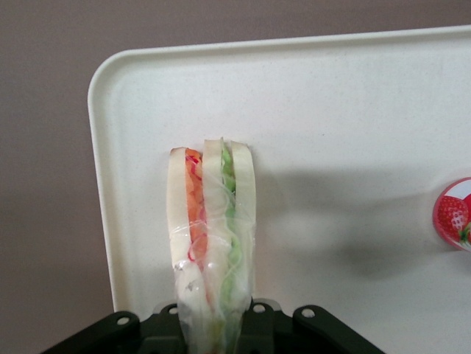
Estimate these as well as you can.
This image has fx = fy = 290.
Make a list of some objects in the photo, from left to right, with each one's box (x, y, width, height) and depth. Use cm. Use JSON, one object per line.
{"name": "white tray", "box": [88, 27, 383, 327], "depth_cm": 18.9}
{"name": "red strawberry lid container", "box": [433, 178, 38, 73], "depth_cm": 17.9}

